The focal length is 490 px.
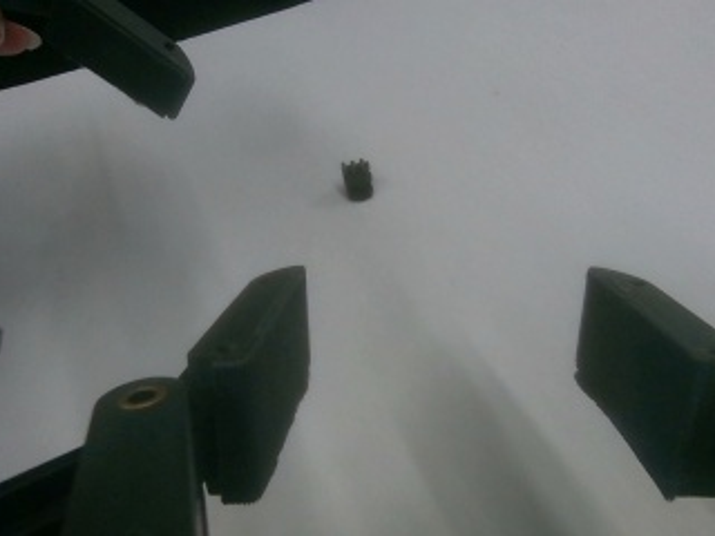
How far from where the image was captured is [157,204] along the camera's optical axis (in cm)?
21.1

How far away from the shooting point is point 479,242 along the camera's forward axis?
17.1 centimetres

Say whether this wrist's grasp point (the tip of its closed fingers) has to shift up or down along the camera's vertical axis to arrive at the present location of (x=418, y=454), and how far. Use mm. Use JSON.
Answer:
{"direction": "down", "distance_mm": 41}

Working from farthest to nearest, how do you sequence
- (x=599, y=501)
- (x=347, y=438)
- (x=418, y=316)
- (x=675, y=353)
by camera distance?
1. (x=418, y=316)
2. (x=347, y=438)
3. (x=599, y=501)
4. (x=675, y=353)

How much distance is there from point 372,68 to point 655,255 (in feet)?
0.567

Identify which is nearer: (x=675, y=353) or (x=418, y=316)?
(x=675, y=353)

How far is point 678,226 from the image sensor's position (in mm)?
162

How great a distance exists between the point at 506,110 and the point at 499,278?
9.9 centimetres

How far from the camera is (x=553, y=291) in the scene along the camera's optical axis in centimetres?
15.4

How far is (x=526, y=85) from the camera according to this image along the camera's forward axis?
22.9cm

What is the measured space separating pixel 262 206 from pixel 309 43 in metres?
0.136

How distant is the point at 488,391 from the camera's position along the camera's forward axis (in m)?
0.136

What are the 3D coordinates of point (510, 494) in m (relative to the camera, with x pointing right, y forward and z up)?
(0.039, 0.118, -0.057)

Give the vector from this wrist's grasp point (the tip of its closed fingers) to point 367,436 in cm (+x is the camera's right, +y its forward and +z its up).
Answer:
(-1.6, 2.3, -3.8)

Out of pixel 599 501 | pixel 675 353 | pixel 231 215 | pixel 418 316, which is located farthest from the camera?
pixel 231 215

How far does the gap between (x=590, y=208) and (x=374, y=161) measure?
0.296ft

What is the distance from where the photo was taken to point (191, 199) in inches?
8.26

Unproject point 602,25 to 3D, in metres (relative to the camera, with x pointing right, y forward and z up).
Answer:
(0.135, 0.255, 0.134)

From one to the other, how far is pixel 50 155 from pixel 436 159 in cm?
18.6

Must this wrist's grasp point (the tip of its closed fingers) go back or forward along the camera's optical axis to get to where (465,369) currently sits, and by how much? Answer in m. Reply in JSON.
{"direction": "forward", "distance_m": 0.030}

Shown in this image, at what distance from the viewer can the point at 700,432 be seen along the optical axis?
0.213ft

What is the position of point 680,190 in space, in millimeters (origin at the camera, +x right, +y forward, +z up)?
(122, 172, 29)

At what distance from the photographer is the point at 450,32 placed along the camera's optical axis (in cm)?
27.2

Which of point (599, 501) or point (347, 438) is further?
point (347, 438)

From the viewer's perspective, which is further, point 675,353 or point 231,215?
point 231,215

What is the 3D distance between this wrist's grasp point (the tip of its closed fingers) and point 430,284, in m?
0.052

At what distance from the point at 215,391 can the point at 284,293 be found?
2.3cm
